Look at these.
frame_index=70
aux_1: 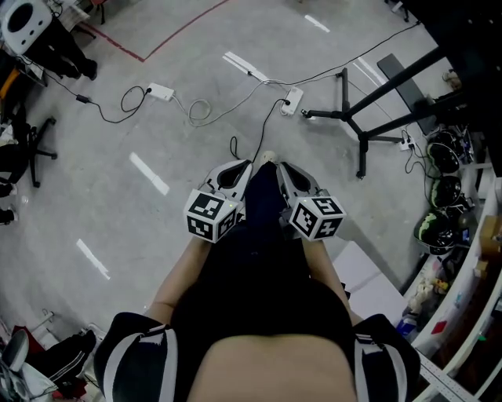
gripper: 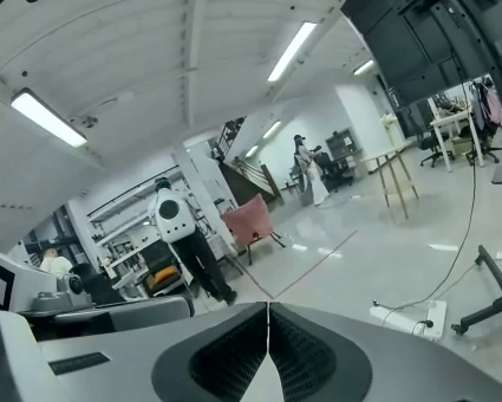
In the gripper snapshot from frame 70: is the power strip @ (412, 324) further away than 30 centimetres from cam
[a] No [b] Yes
[b] Yes
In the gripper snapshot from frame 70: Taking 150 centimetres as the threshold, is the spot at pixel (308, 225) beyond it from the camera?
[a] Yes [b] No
[a] Yes
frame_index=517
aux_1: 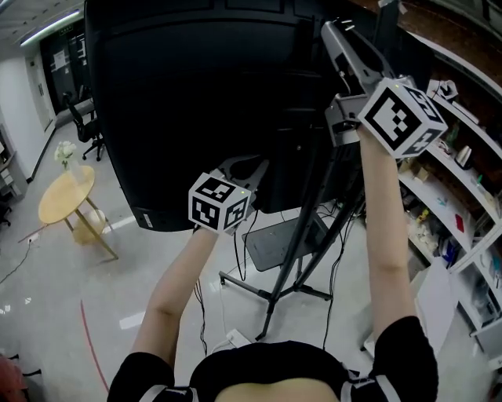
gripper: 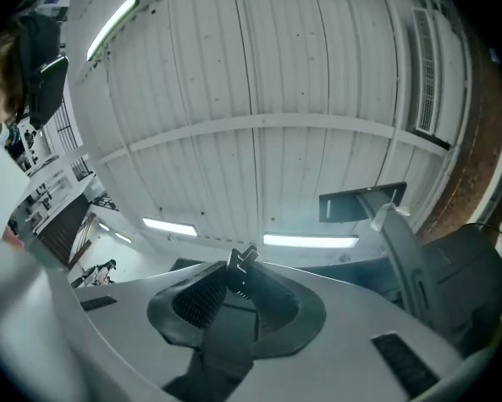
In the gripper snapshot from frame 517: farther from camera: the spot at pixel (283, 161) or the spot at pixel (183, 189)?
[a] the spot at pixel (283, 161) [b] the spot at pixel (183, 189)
[b] the spot at pixel (183, 189)
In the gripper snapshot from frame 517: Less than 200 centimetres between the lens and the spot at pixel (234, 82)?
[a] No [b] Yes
[b] Yes
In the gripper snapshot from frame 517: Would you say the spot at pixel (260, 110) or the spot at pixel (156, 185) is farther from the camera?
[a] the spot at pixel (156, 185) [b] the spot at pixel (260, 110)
[a] the spot at pixel (156, 185)
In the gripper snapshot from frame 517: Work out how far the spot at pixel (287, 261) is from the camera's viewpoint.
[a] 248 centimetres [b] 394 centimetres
[a] 248 centimetres
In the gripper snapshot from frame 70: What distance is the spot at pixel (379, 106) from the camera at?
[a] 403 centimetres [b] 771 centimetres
[a] 403 centimetres
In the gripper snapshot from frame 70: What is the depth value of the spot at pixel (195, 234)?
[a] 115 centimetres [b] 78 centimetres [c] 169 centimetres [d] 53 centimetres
[c] 169 centimetres
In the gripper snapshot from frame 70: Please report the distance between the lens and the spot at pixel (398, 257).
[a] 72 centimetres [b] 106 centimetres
[b] 106 centimetres
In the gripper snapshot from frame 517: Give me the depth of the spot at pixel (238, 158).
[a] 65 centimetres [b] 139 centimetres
[b] 139 centimetres
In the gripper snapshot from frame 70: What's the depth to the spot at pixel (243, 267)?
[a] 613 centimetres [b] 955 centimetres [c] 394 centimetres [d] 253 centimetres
[d] 253 centimetres
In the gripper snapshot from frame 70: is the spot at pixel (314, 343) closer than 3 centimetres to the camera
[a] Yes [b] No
[b] No
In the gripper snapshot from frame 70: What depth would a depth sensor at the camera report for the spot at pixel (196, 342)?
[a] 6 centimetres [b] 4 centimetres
[a] 6 centimetres
